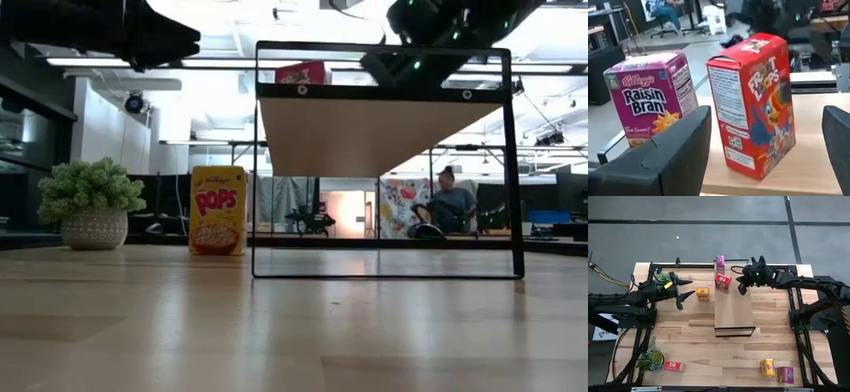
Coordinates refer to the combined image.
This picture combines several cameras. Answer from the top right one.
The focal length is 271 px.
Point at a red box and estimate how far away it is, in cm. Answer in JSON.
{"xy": [753, 103], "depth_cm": 23.4}
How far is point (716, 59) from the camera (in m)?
0.237
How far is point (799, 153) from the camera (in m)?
0.287
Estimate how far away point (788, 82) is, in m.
0.258
